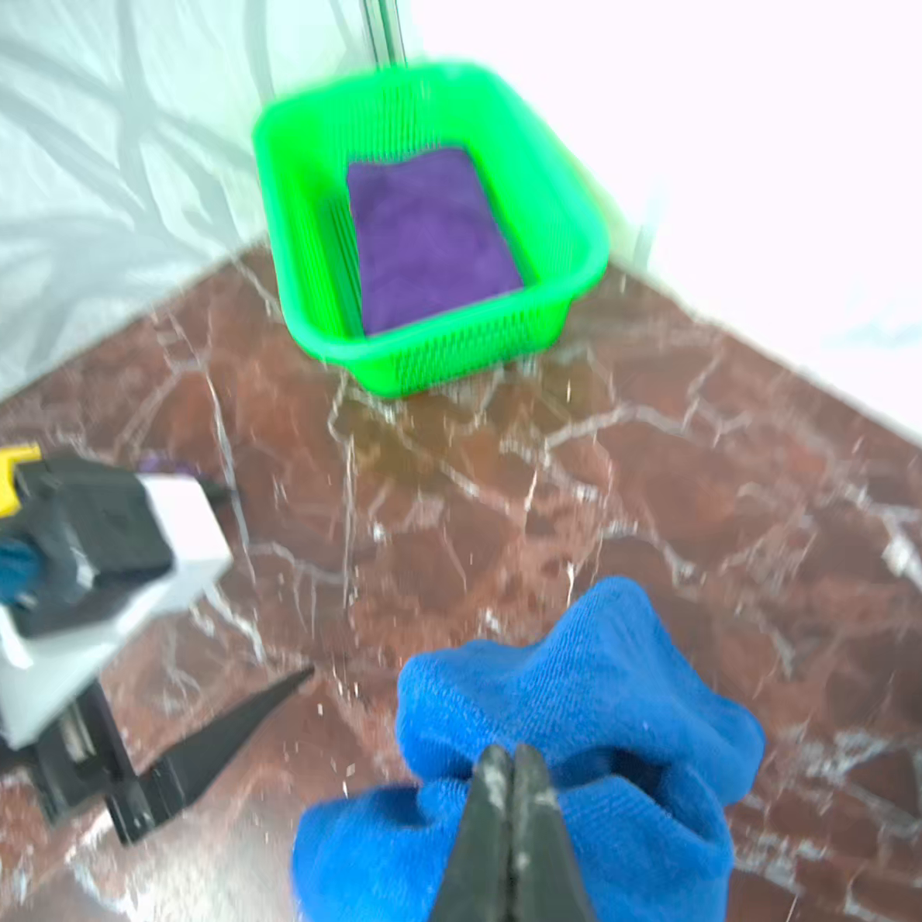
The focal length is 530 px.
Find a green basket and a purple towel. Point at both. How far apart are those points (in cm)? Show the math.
Green basket: pixel (385, 114), depth ≈ 59.1 cm
Purple towel: pixel (437, 263), depth ≈ 51.1 cm
Offset in the image plane ≈ 19.9 cm
Depth offset = 59.1 - 51.1 = 8.0 cm
Total distance = √(offset in the image plane² + depth offset²) = √(19.9² + 8.0²) = 21.4 cm
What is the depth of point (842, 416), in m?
0.451
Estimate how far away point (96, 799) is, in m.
0.187
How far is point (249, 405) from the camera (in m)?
0.489
